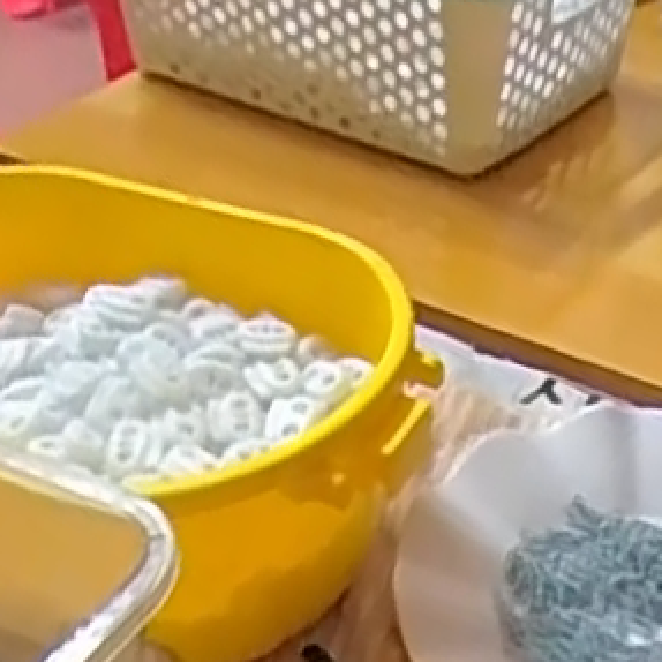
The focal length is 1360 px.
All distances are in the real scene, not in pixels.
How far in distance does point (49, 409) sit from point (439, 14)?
32.4cm

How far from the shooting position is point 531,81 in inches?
29.58

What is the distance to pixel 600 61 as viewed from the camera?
795mm

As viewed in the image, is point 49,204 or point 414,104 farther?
point 414,104

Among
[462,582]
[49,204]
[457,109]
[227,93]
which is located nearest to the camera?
[462,582]

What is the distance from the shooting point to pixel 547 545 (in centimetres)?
49.8

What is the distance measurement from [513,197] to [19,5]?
171.2 centimetres

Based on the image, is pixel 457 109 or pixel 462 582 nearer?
pixel 462 582

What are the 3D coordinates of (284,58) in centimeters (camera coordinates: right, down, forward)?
(-2.6, -15.5, 79.0)

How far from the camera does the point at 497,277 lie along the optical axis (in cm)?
70.0

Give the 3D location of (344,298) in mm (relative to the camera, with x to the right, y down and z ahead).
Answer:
(5, -12, 513)

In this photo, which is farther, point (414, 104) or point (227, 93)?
point (227, 93)

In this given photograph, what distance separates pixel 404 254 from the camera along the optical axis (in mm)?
723

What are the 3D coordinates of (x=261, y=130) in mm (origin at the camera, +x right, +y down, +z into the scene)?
(-40, -117, 804)

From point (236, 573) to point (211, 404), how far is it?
0.263 ft

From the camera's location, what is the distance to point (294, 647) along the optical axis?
46.7cm

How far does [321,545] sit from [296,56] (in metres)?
0.427

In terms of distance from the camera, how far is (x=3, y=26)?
2291 mm

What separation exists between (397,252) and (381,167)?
0.063 m

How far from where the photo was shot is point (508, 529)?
507mm

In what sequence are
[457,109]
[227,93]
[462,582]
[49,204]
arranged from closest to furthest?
1. [462,582]
2. [49,204]
3. [457,109]
4. [227,93]

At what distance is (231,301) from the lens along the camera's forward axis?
538mm

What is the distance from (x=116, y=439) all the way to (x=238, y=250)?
9.6cm
